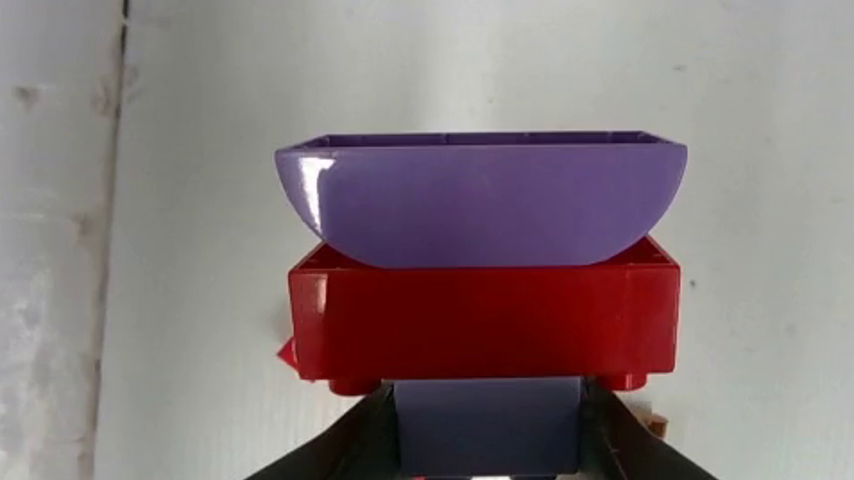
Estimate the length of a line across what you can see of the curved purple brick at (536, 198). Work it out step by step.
Actual span ≈ 5.8 cm
Endpoints: (293, 202), (672, 197)
Span in the image = sqrt((672 - 293)^2 + (202 - 197)^2) = 379 px
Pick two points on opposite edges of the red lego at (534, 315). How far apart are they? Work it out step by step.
Actual span ≈ 6.3 cm
Endpoints: (295, 319), (678, 313)
Span in the image = sqrt((678 - 295)^2 + (319 - 313)^2) = 383 px
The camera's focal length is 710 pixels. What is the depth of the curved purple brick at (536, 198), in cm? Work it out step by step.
Distance from the camera = focal length * actual span / span in the image = 710 * 5.8 / 379 = 10.9 cm
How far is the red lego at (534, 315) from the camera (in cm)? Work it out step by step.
Distance from the camera = focal length * actual span / span in the image = 710 * 6.3 / 383 = 11.7 cm
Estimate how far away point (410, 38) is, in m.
0.255
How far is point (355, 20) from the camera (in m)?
0.250
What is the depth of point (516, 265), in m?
0.113
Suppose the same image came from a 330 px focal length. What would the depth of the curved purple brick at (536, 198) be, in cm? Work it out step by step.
Distance from the camera = focal length * actual span / span in the image = 330 * 5.8 / 379 = 5.1 cm
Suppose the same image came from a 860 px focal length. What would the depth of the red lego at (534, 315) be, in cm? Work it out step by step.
Distance from the camera = focal length * actual span / span in the image = 860 * 6.3 / 383 = 14.1 cm
